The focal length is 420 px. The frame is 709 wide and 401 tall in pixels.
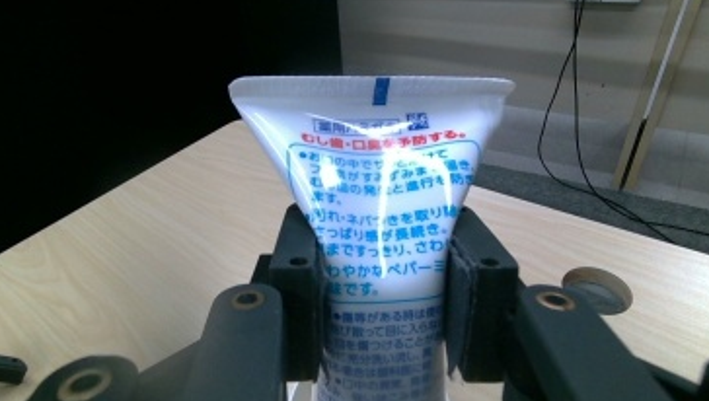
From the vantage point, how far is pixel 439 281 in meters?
0.087

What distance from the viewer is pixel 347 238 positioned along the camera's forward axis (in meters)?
0.085

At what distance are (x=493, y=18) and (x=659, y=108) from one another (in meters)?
0.540

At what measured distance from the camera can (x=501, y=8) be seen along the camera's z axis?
129.9cm

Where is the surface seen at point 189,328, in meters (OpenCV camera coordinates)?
(-0.144, 0.111, 0.361)

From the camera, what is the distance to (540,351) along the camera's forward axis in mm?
61

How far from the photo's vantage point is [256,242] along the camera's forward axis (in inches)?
17.34

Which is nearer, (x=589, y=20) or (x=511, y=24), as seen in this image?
(x=589, y=20)

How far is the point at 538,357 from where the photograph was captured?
62 mm

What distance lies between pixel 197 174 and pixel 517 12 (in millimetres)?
1126

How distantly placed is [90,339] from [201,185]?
23.2cm

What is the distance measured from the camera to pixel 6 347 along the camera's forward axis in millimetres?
367

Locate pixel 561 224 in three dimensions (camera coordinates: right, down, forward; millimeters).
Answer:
(197, 23, 410)

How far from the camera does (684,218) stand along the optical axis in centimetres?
133.9

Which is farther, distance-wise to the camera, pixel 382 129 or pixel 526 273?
pixel 526 273

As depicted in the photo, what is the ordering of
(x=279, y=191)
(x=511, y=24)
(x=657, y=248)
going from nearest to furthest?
(x=657, y=248)
(x=279, y=191)
(x=511, y=24)

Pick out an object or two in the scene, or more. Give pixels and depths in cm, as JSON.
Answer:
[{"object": "tube", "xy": [378, 180], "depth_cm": 8.7}]

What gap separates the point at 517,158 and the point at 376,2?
0.759 metres
